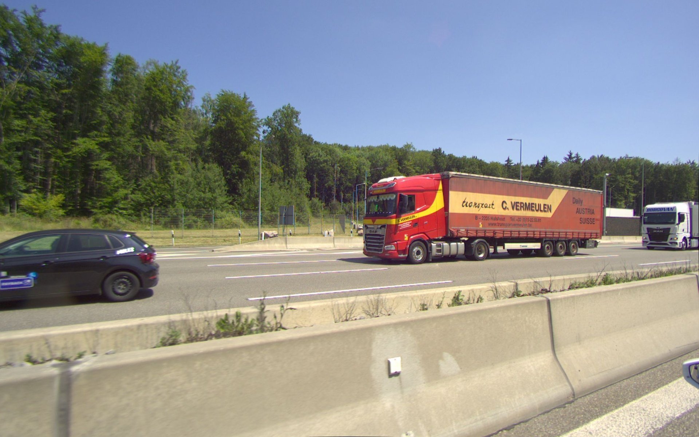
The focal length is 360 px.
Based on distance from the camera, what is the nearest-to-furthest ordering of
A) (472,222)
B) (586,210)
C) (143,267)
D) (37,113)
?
(143,267), (472,222), (586,210), (37,113)

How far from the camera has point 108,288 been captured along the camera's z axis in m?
7.08

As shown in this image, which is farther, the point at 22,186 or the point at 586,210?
the point at 22,186

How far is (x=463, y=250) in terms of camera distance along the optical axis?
17095mm

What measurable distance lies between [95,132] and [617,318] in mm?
55351

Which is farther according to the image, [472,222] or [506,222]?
[506,222]

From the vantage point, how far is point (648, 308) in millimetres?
4292

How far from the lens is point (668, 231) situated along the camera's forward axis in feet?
99.1

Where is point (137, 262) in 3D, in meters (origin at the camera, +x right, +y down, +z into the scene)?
(-4.42, 0.81, 7.37)

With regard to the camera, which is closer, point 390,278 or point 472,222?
point 390,278

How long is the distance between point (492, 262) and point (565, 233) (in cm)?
897

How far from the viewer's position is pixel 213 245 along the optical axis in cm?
813

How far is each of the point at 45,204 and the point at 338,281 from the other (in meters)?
45.3

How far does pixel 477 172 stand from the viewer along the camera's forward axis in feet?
57.2

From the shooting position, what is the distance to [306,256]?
1731 centimetres

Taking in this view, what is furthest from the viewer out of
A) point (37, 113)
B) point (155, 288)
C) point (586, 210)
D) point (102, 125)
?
point (37, 113)

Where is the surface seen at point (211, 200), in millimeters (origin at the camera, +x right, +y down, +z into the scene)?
(-17665, -2528, 45029)

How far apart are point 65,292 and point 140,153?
48.5 metres

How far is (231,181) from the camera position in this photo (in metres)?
61.5

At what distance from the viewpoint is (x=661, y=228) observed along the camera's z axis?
30.5 metres

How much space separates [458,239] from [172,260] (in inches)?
508

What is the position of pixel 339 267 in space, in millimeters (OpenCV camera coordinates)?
(-436, 1590, 12826)

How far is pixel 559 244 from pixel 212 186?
38156 mm
